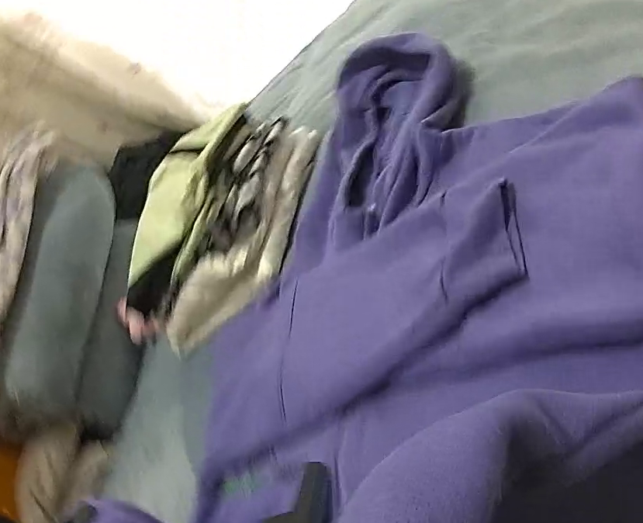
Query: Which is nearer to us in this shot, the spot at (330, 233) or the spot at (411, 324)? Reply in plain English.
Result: Comparing how far the spot at (330, 233) and the spot at (411, 324) are from the camera, the nearer is the spot at (411, 324).
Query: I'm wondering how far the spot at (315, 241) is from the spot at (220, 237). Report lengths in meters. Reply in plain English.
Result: Between the spot at (220, 237) and the spot at (315, 241), the distance is 0.232 metres.
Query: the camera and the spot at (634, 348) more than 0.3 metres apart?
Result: no
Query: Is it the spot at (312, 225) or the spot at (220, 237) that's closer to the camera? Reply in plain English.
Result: Out of the spot at (312, 225) and the spot at (220, 237), closest to the camera is the spot at (312, 225).
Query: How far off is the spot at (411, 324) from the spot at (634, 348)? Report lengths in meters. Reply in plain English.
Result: A string stretched from the spot at (634, 348) to the spot at (411, 324) would measure 0.169 metres.
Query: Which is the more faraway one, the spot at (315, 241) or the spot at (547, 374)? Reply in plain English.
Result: In terms of distance to the camera, between the spot at (315, 241) and the spot at (547, 374) the larger belongs to the spot at (315, 241).
